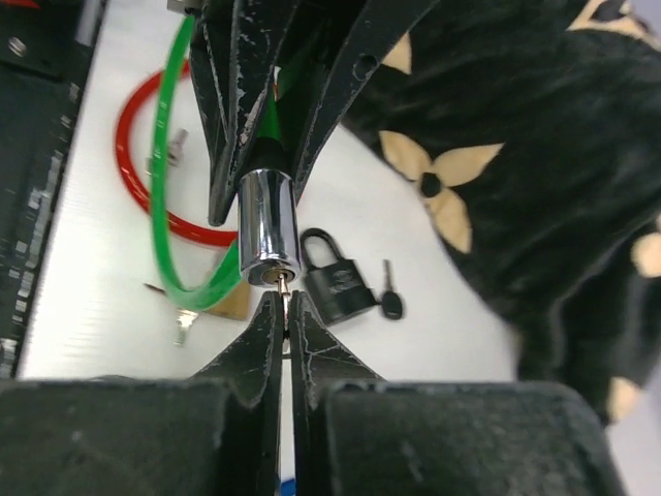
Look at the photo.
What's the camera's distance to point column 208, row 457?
~3 centimetres

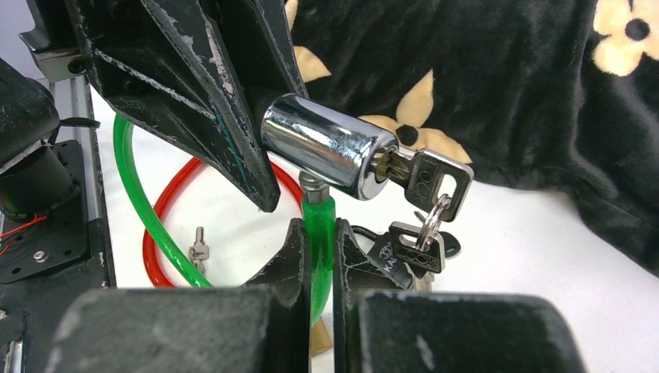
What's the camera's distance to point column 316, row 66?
~39 centimetres

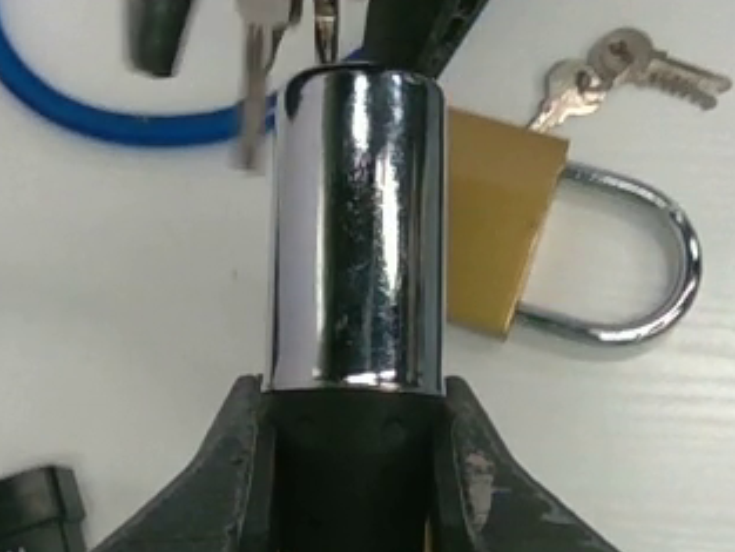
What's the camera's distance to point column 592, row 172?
~32 centimetres

